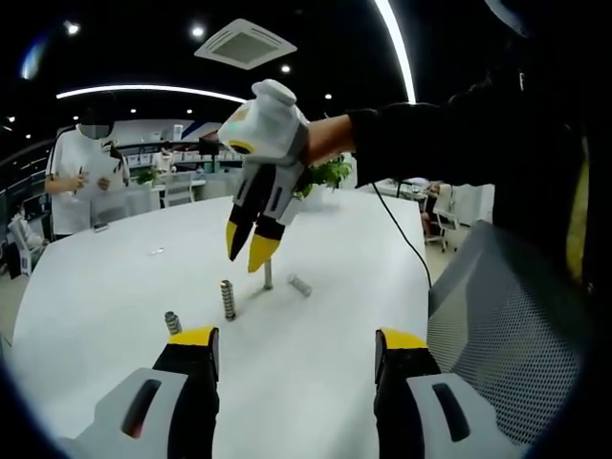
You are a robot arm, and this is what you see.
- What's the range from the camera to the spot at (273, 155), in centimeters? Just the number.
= 18.6
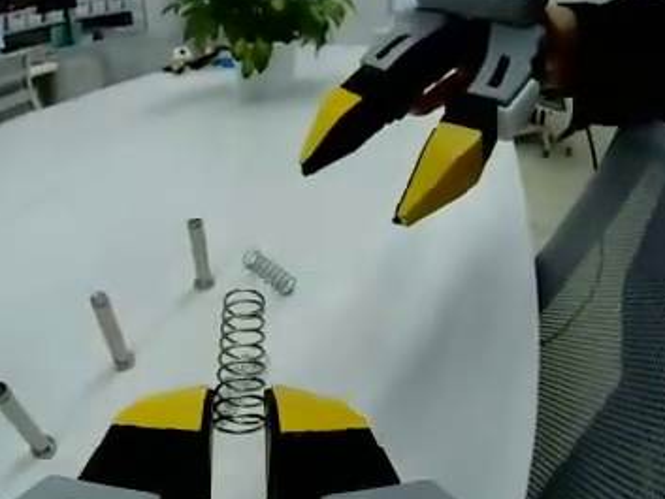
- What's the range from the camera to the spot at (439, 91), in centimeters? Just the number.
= 22.7
